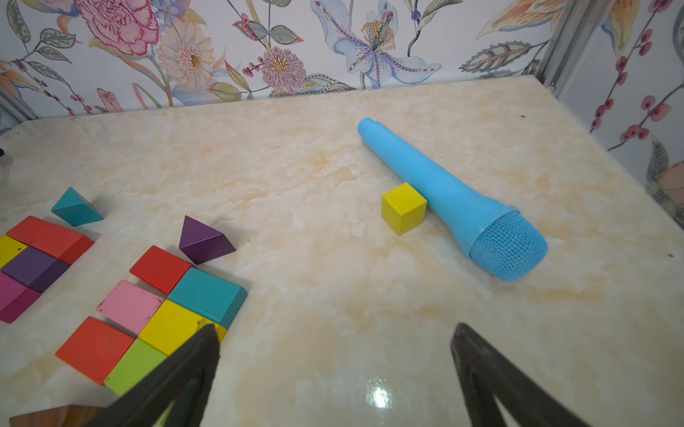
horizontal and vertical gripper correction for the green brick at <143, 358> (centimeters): 14 left, 9 down
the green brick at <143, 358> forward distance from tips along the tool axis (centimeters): 5
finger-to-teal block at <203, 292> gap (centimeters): 16
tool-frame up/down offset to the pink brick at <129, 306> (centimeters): 8 down
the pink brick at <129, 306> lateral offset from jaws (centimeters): 18 left
